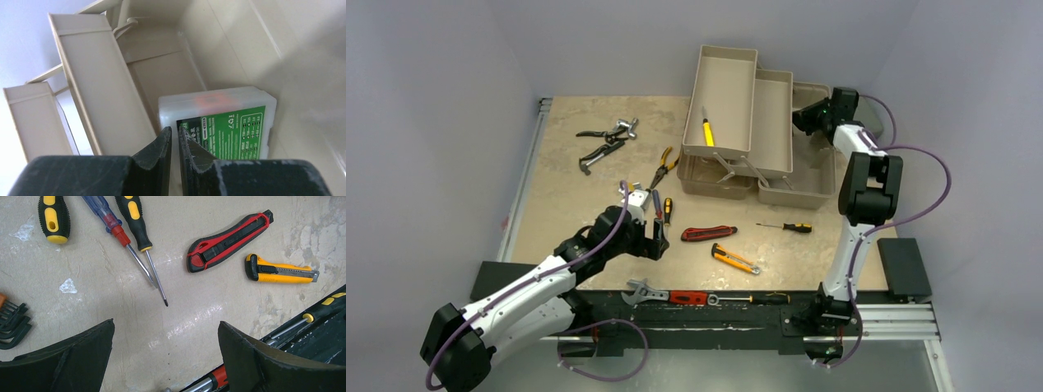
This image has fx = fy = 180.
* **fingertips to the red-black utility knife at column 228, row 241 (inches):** 6.2
